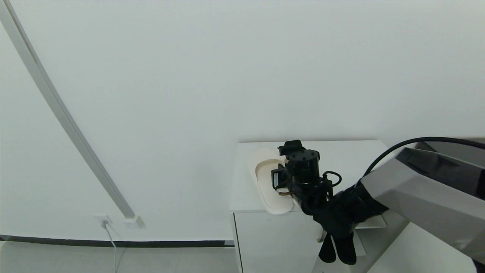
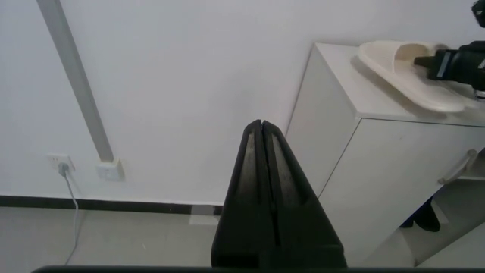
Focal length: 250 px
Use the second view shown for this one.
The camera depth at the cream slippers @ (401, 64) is 0.362 metres.
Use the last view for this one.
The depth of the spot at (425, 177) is 0.400 metres.
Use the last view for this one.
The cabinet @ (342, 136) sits 0.351 metres from the camera.
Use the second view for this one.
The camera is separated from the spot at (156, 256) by 0.784 metres.
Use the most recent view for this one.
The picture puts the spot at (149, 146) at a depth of 0.669 metres.
